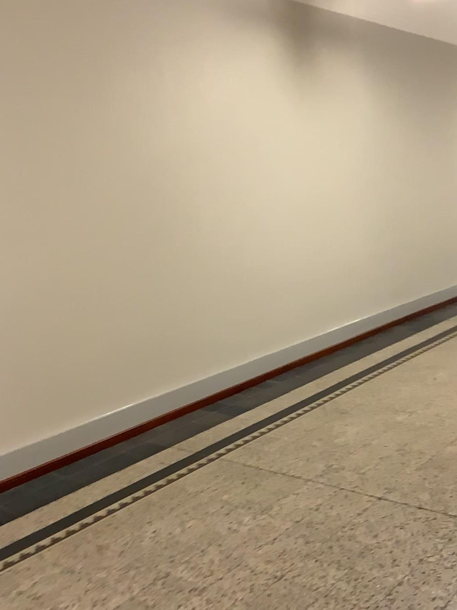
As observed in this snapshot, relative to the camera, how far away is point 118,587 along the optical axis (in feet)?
9.10

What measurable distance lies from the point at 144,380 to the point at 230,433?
2.26 ft

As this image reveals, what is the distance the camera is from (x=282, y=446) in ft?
13.4

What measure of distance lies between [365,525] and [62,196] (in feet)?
8.05

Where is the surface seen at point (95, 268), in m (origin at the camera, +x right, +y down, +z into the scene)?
(-0.81, -0.22, 4.31)

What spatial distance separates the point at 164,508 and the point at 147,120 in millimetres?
2485

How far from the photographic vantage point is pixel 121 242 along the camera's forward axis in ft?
14.6

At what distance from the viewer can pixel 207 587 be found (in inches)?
107

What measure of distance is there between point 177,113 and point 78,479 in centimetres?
247

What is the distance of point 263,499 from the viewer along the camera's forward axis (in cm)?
344

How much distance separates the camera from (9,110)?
12.5 feet

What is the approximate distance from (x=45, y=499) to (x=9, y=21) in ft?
8.28

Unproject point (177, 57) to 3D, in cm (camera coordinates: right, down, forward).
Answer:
(-35, -169, 479)

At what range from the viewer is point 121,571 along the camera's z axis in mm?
2891

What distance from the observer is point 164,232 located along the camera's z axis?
4749 mm

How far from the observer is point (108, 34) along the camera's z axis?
4.32 meters

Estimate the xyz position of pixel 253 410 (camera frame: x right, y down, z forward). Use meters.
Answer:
(0.17, 0.71, 4.79)

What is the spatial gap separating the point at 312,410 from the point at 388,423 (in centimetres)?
57
